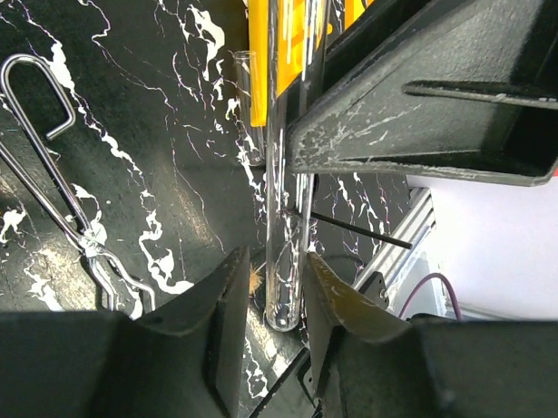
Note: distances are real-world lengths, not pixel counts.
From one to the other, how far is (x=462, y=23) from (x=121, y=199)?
0.241m

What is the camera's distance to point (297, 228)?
121 millimetres

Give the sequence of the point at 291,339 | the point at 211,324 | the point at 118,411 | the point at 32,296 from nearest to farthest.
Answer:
the point at 118,411 < the point at 211,324 < the point at 32,296 < the point at 291,339

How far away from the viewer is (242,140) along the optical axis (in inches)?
13.18

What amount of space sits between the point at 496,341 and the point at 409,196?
59.4 centimetres

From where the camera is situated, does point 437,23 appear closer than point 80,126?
Yes

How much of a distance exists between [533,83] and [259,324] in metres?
0.325

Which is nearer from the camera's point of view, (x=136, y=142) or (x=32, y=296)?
(x=32, y=296)

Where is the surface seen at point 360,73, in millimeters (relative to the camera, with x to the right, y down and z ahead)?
(20, -33, 87)

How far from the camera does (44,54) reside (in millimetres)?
220

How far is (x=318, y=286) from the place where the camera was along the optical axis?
10.1cm

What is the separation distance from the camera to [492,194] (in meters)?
0.584

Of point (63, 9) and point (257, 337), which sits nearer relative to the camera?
point (63, 9)

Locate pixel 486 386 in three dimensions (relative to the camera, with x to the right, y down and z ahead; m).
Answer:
(0.018, 0.015, 0.030)

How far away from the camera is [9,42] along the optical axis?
0.208m

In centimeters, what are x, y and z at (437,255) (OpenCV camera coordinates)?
(31.8, 9.3, 70.2)

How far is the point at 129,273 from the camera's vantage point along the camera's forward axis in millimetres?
268

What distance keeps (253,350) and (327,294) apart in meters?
0.302

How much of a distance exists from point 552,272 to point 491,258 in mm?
93

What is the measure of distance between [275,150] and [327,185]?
330 mm

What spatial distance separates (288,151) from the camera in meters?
0.095

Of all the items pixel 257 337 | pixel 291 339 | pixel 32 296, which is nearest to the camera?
pixel 32 296

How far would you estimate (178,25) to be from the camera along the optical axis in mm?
281
